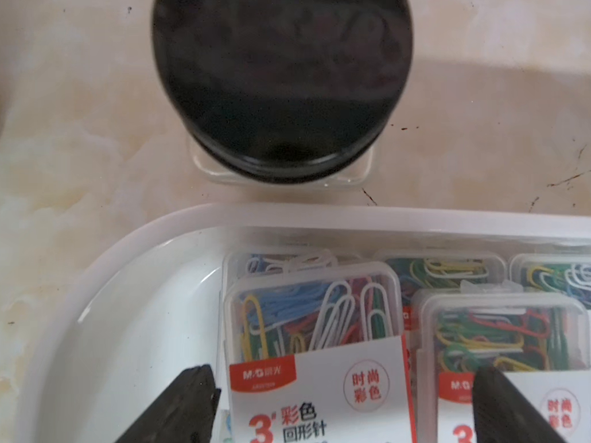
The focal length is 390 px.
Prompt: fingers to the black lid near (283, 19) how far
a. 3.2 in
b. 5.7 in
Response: a

